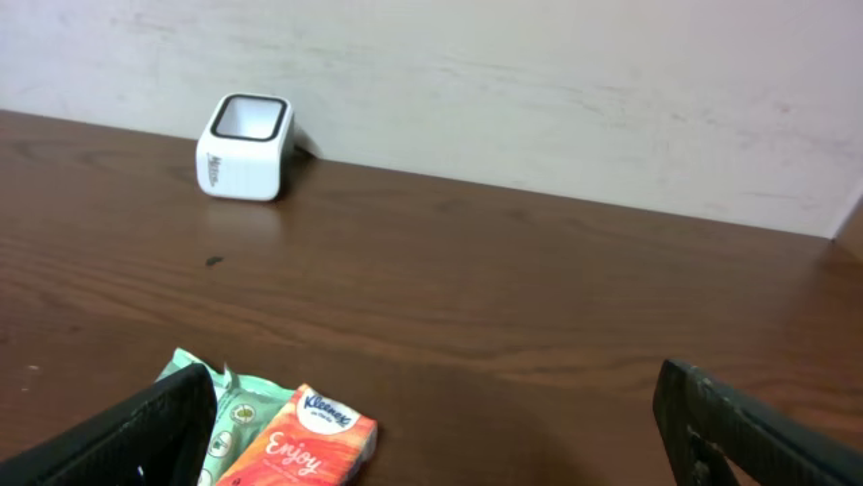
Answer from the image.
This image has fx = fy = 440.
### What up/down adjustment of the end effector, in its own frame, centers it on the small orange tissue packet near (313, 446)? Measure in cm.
down: 11.0

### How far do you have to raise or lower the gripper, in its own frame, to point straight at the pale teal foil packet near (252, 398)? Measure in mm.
down: 106

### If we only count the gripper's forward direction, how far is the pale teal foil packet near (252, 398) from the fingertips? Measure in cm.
10.8

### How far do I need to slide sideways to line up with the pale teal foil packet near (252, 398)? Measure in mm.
left: 96

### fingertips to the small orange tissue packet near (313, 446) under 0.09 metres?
No

